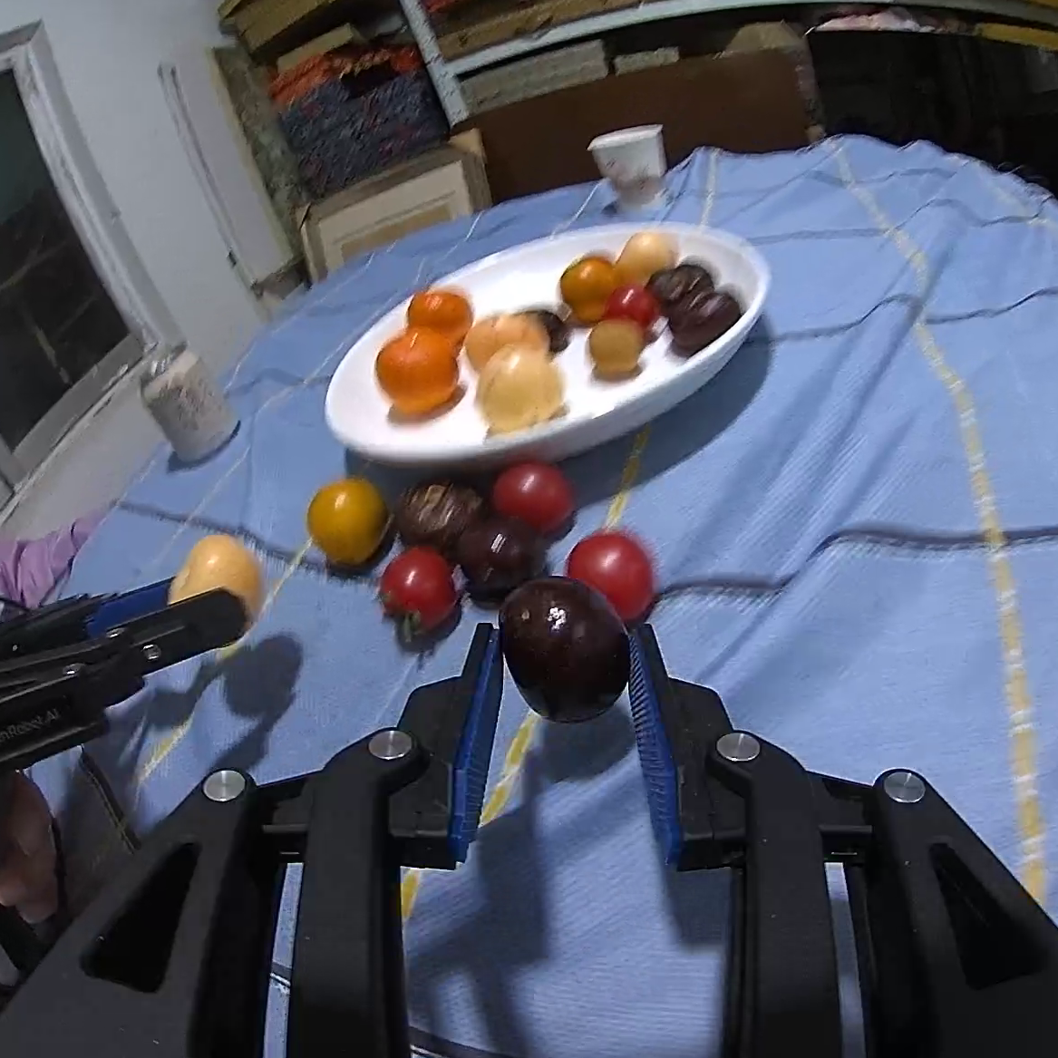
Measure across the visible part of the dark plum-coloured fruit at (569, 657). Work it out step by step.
Actual size: about 3.3 cm
Edge pixels: (542, 578), (591, 718)
Size in pixels = sqrt((591 - 542)^2 + (718 - 578)^2) = 148 px
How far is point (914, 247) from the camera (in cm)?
29.1
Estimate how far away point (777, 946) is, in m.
0.040
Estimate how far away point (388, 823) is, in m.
0.062
